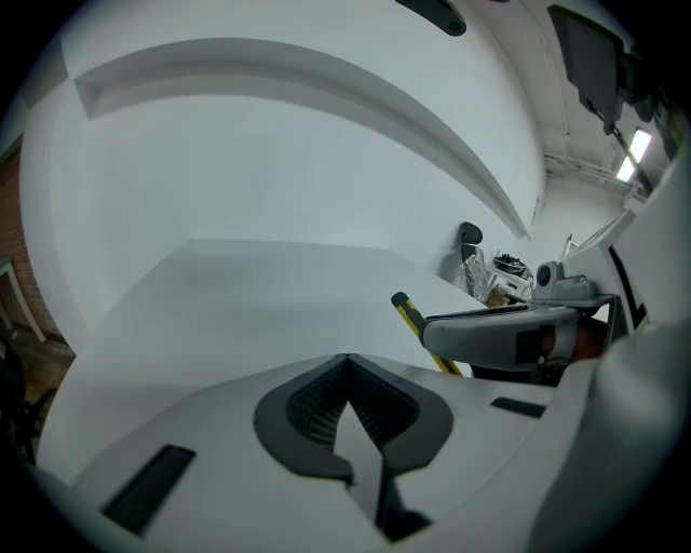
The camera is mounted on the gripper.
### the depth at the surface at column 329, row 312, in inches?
12.2

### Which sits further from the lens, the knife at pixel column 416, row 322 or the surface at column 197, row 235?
surface at column 197, row 235

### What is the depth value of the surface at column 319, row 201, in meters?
0.652

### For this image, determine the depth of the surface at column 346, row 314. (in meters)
0.314

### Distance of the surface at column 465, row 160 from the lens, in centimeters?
82.2

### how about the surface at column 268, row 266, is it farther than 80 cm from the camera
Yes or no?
No.

